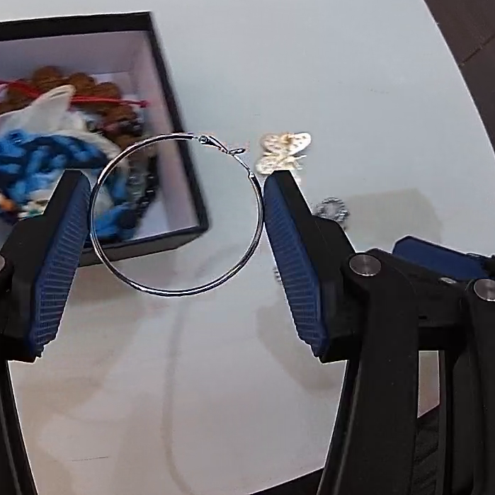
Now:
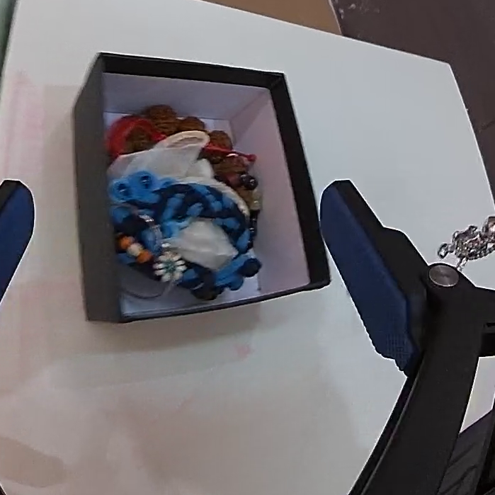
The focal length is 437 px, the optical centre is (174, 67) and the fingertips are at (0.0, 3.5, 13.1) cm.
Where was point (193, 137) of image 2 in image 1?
[62, 91]
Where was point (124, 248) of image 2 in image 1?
out of view
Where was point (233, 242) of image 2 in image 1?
[109, 191]
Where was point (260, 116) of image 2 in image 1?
[141, 60]
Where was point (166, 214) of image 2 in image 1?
[32, 166]
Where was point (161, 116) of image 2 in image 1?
[43, 76]
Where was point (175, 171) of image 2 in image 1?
[47, 125]
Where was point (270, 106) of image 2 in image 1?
[146, 47]
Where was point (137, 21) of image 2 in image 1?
out of view
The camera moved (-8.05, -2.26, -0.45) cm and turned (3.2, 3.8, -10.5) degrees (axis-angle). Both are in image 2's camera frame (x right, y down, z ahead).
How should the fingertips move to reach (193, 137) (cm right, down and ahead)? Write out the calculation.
In image 1: (62, 91)
Lens distortion: small
Corrected for the turn = (62, 91) rotated by (-3.2, -3.8, 10.5) degrees = (25, 92)
Shift in x = 25 - 193 = -168 px
Pixels from centre = 25 - 174 = -149 px
Depth = (focal length * move right - pixels from centre * move ahead) / shift = (437 * (-8.05) - (-149) * (-0.45)) / (-168) = (-3517.85 - 67.05) / (-168) = -3584.9 / (-168) = 21.3 cm
Right of the camera = (x - centre x) * depth / focal length = (193 - 174) * 21.3 / 437 = 0.9 cm
Down from the camera = (y - centre y) * depth / focal length = (137 - 67) * 21.3 / 437 = 3.4 cm
From the fingertips = (right, down, depth) - fingertips = (0.9, 3.4, 21.3) - (0.0, 3.5, 13.1) = (0.9, -0.1, 8.2) cm
If I closed now, would that point be between the fingertips? no
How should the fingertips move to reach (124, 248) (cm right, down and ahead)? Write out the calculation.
In image 1: out of view, so can't triangulate
Estimated depth ≈ 16.5 cm
Right of the camera ≈ -2.0 cm
Down from the camera ≈ 7.3 cm
From the fingertips = (right, down, depth) - fingertips = (-2.0, 7.3, 16.5) - (0.0, 3.5, 13.1) = (-2.0, 3.8, 3.4) cm
If I closed now, would that point be between the fingertips? no
